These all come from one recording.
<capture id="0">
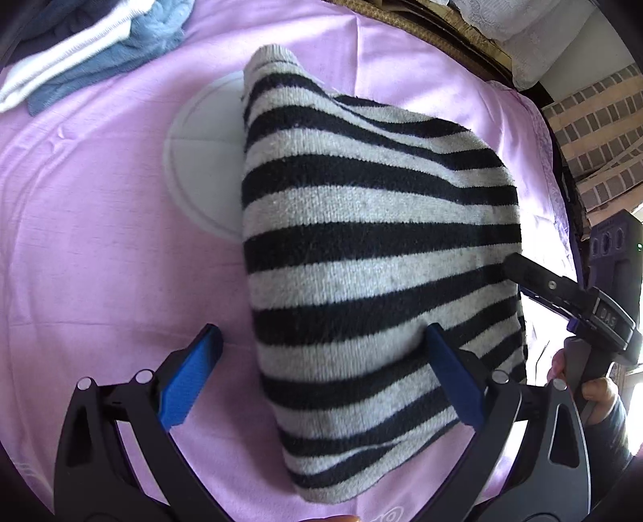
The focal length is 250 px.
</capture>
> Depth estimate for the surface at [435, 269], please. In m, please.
0.115 m.
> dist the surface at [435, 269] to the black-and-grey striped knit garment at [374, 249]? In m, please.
0.041 m.
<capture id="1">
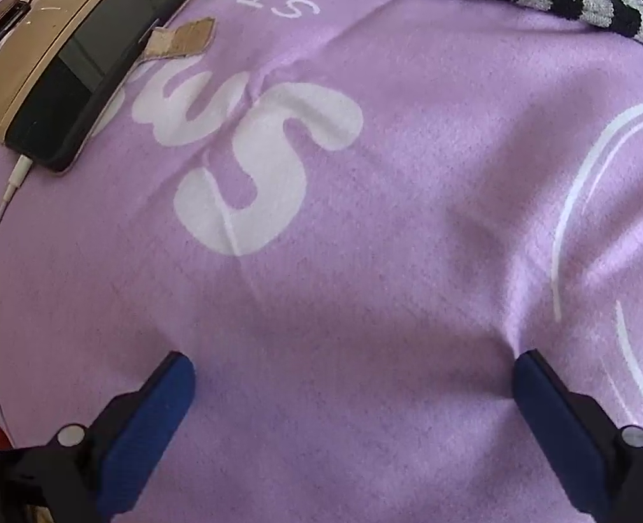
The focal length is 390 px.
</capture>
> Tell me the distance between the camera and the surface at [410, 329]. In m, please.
0.111 m.
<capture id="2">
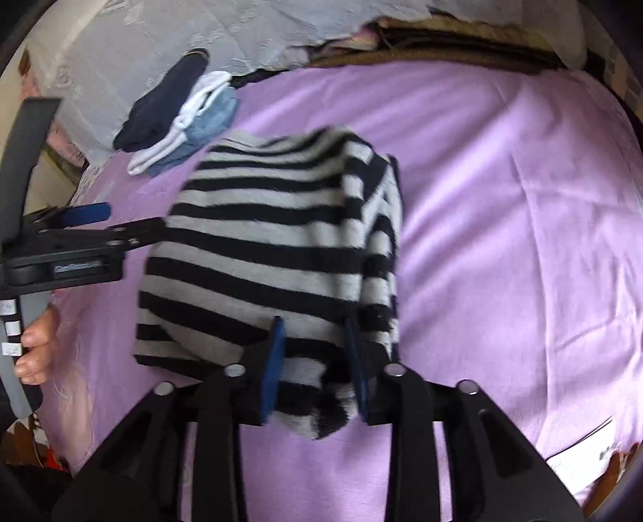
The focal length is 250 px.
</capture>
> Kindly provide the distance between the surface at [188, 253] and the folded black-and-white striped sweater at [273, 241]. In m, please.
0.068 m.
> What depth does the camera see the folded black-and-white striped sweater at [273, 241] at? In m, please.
0.154 m.
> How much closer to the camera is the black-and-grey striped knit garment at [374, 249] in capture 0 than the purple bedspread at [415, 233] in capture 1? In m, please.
0.020 m.
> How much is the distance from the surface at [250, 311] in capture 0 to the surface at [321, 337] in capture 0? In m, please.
0.048 m.
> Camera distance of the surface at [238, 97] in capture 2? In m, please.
0.435 m.
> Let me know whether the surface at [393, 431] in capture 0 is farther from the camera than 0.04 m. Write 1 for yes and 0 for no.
1
